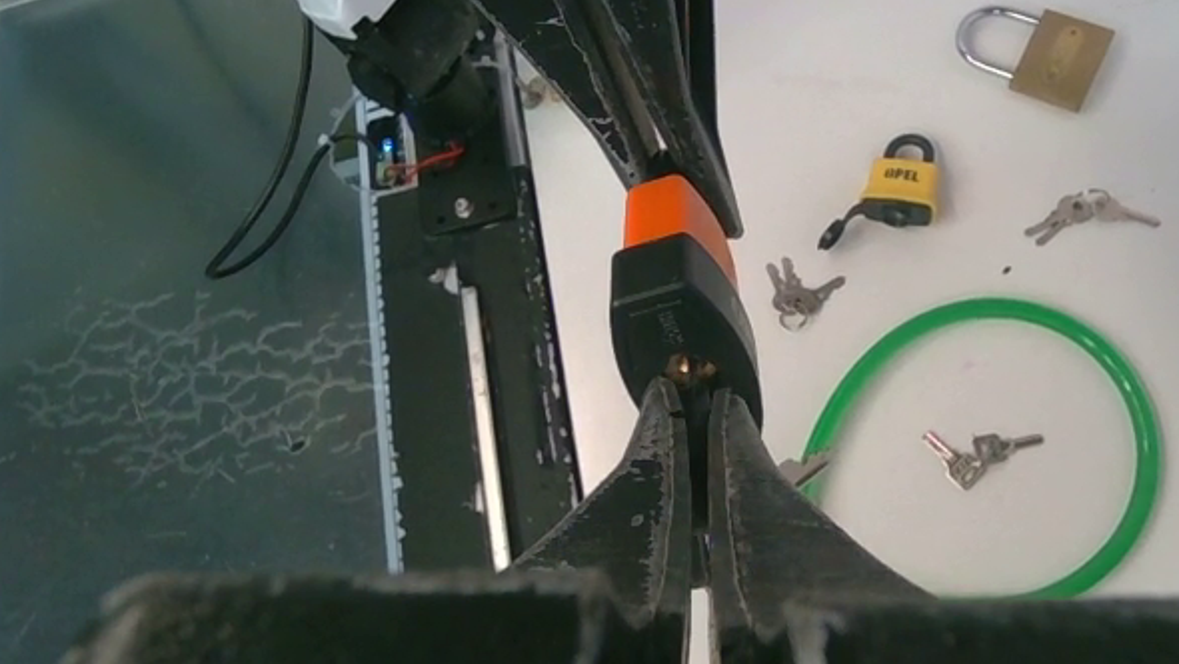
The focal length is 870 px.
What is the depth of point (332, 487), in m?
0.574
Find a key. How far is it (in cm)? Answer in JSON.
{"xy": [968, 467], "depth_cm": 52.0}
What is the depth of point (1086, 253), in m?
0.557
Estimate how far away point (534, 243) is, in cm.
61.6
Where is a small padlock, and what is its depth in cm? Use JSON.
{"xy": [1068, 47], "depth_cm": 59.1}
